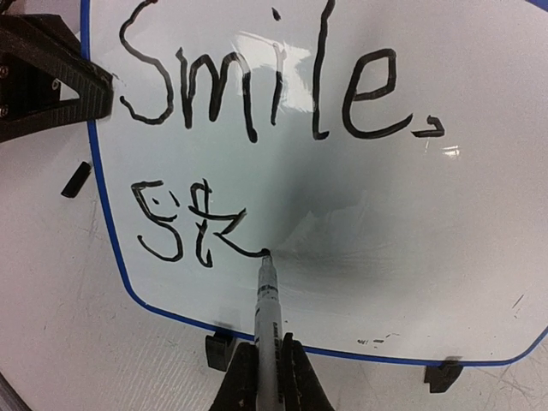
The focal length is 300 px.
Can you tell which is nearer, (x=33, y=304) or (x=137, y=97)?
(x=137, y=97)

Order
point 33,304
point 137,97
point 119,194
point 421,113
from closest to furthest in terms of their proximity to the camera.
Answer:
point 421,113
point 137,97
point 119,194
point 33,304

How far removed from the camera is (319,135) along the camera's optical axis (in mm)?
108

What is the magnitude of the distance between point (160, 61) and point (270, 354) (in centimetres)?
11.5

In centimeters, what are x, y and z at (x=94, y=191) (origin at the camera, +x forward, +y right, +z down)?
(26.0, -17.3, -1.5)

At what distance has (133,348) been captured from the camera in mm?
195

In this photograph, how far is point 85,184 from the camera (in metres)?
0.26

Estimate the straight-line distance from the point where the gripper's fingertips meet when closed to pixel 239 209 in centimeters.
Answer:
6.4

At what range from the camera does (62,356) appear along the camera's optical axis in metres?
0.19

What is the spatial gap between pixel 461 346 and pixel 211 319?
165 mm

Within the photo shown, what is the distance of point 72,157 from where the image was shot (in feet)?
0.93

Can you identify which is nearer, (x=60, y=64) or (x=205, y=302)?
(x=60, y=64)

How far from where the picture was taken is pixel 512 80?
7.8 centimetres

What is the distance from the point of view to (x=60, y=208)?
0.25 meters

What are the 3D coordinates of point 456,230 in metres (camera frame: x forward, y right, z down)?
(0.114, 0.084, 0.011)

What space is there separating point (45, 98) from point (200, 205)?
0.12m

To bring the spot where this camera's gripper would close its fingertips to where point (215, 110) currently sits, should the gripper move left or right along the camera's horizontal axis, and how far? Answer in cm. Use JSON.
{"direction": "left", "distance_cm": 2.3}

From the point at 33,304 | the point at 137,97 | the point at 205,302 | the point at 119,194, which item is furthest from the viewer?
the point at 33,304

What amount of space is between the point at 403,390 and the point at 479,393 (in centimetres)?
7.4

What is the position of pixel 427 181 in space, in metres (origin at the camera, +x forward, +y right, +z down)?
(0.107, 0.064, -0.010)

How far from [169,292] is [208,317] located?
2.9cm

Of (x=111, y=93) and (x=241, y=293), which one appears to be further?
(x=241, y=293)

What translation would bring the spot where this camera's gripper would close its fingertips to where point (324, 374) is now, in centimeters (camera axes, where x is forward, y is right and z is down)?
(9.0, 3.8, 6.8)

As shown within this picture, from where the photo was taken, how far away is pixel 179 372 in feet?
0.61

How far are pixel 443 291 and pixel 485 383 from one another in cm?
13.7

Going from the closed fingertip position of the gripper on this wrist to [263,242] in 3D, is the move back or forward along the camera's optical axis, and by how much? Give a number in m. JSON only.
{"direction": "forward", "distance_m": 0.044}

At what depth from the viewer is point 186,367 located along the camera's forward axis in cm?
18.9
